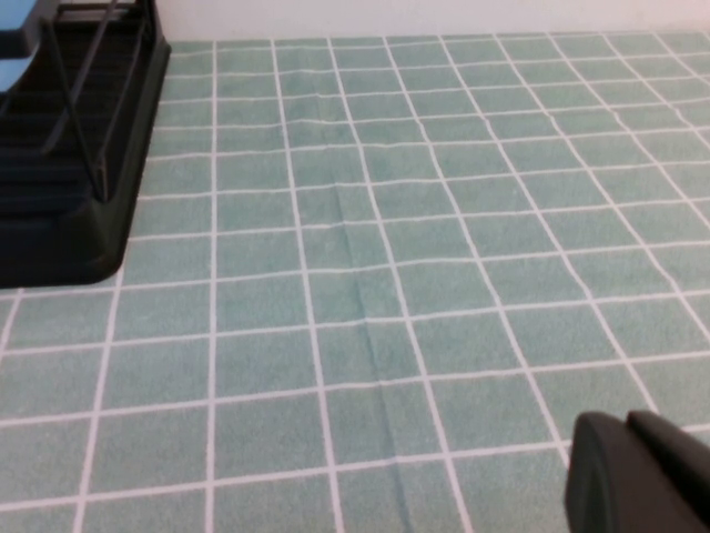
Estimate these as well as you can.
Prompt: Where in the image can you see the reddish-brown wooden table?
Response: No reddish-brown wooden table in view.

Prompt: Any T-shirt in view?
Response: No.

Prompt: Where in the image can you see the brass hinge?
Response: No brass hinge visible.

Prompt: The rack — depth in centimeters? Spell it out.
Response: Thirty-four centimetres.

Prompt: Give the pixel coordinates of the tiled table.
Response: (x=389, y=222)

